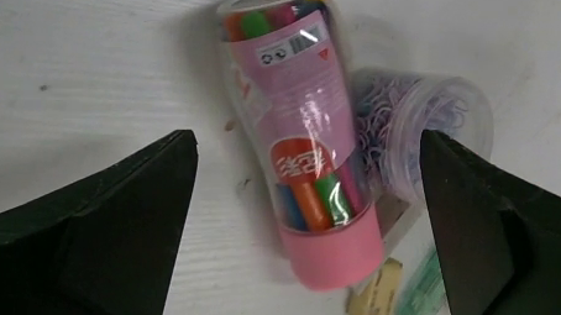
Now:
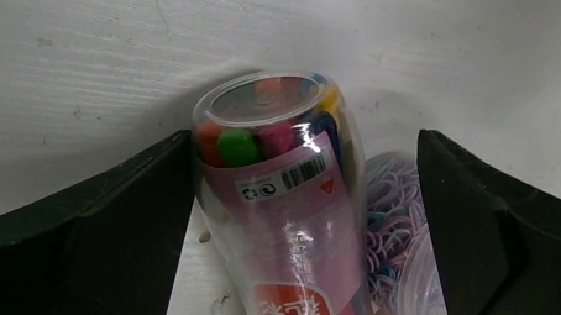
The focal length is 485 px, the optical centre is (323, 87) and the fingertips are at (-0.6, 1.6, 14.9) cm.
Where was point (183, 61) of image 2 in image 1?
out of view
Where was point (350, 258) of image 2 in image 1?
[345, 119]
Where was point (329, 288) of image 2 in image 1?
[331, 143]
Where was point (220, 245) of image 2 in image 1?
[243, 119]
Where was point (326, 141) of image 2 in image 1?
[320, 17]
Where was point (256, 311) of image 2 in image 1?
[274, 173]
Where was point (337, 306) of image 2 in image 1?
[338, 160]
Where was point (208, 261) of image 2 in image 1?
[232, 149]
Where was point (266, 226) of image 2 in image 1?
[281, 85]
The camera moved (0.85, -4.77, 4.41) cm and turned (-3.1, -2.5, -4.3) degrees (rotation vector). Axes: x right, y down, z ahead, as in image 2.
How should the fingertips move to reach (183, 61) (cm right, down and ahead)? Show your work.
Match in image 1: out of view, so can't triangulate
Estimated depth ≈ 14.7 cm
Right of the camera = (x - centre x) · depth / focal length = (183 - 323) · 14.7 / 485 = -4.2 cm
Down from the camera = (y - centre y) · depth / focal length = (61 - 87) · 14.7 / 485 = -0.8 cm
Offset = (right, down, depth) - fingertips = (-4.2, -0.8, 14.7) - (-0.6, 1.6, 14.9) = (-3.6, -2.4, -0.2) cm
Is that point where the fingertips would close? no
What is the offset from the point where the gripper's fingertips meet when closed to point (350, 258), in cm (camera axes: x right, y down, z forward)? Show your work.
Match in image 1: (345, 119)
Lens distortion: small
Without the rotation = (345, 119) rotated by (3.1, 2.5, 4.3) degrees = (365, 95)
Shift in y = 95 - 258 = -163 px
Pixels from centre = 95 - 87 = 8 px
Depth = (focal length · move down - pixels from centre · move ahead) / shift = (485 · (-4.77) - 8 · 4.41) / (-163) = (-2313.45 - 35.28) / (-163) = -2348.73 / (-163) = 14.4 cm
Right of the camera = (x - centre x) · depth / focal length = (350 - 323) · 14.4 / 485 = 0.8 cm
Down from the camera = (y - centre y) · depth / focal length = (258 - 87) · 14.4 / 485 = 5.1 cm
Offset = (right, down, depth) - fingertips = (0.8, 5.1, 14.4) - (-0.6, 1.6, 14.9) = (1.4, 3.5, -0.5) cm
Is that point where the fingertips would close? maybe
